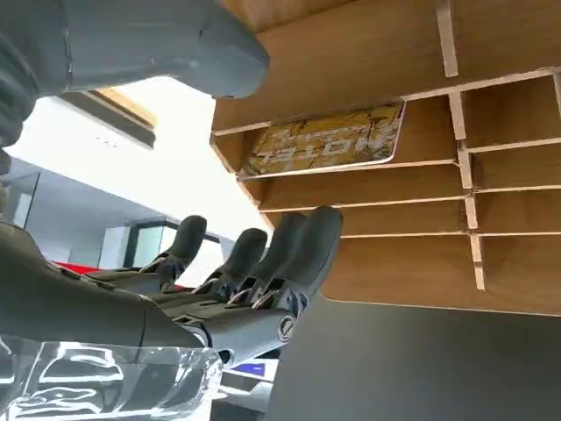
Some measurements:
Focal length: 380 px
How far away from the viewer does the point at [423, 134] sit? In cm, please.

about 15.5 centimetres

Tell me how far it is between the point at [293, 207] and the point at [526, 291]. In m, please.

about 0.128 metres

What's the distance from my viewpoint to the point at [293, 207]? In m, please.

about 0.192 metres

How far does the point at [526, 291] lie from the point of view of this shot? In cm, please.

about 19.9 centimetres

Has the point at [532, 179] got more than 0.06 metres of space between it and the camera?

yes

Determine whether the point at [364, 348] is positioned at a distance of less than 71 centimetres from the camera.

yes

